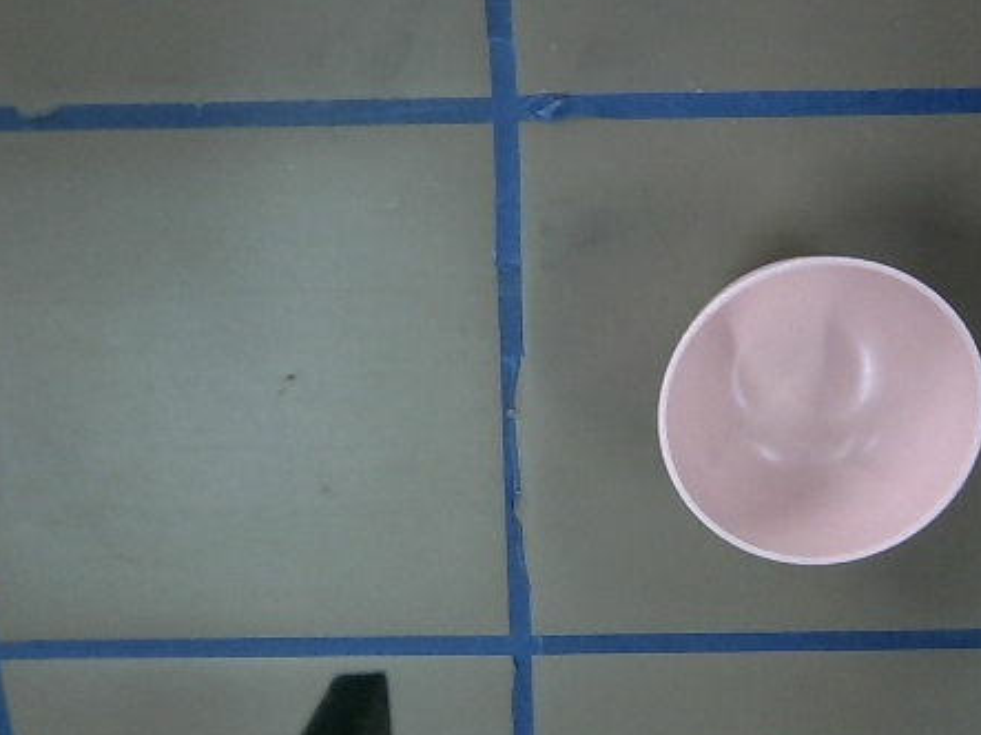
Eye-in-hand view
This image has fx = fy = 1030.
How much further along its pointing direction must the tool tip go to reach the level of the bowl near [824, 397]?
26.5 centimetres.
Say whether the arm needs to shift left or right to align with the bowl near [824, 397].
Right.
